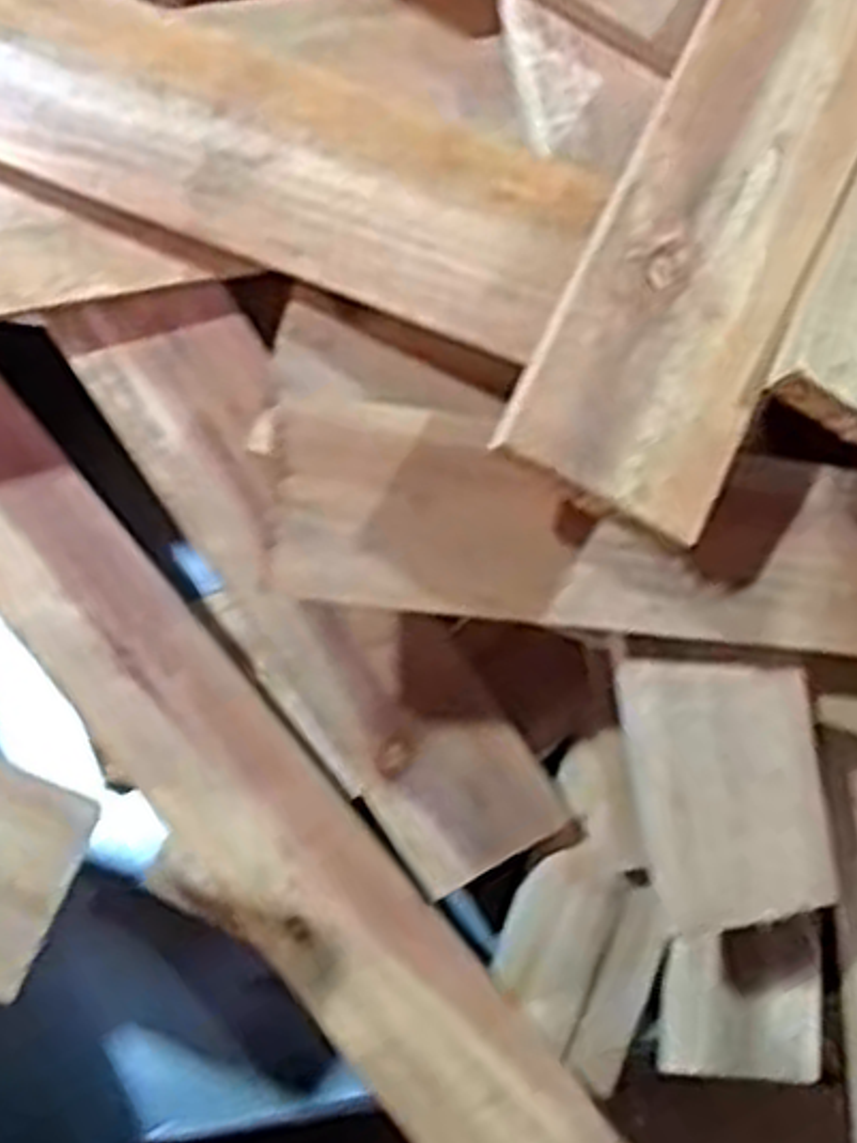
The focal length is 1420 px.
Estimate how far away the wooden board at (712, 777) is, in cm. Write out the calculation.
Opposite edges: (695, 656), (737, 930)
True span ≈ 9.2 cm
Span in the image = √((737 − 695)² + (930 − 656)²) = 277 px
Depth = focal length × true span / span in the image = 1420 × 9.2 / 277 = 47.2 cm
